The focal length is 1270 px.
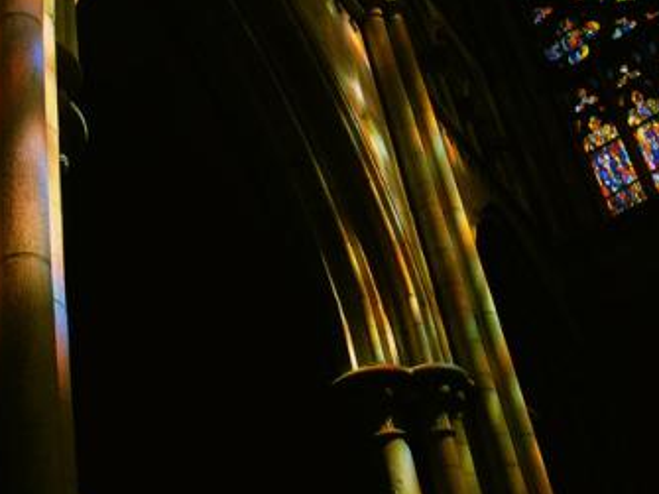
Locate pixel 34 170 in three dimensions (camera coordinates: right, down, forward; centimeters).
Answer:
(-68, -18, 296)

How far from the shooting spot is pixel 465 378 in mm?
5750

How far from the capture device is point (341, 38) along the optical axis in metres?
7.12

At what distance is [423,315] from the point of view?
6043 mm

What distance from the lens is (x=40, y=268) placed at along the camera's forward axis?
279 cm

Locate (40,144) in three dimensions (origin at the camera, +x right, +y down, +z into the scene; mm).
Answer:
(-682, -243, 3012)

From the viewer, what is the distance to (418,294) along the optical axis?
6.12 metres

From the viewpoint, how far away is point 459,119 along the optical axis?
31.6 feet

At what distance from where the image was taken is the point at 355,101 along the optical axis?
662 cm

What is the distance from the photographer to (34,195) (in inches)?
115

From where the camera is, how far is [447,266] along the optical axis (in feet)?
21.3

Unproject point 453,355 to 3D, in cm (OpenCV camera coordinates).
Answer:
(60, 52, 616)

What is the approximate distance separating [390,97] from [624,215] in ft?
13.3
